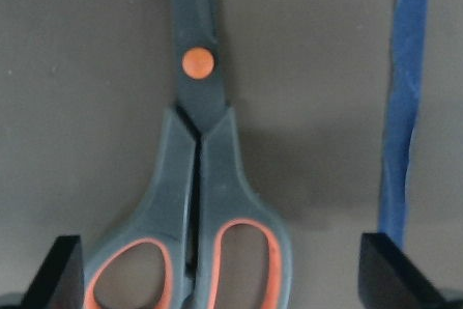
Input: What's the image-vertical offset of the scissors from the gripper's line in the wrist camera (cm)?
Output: Up by 3.9 centimetres.
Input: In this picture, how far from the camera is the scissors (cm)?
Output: 16.3 centimetres.
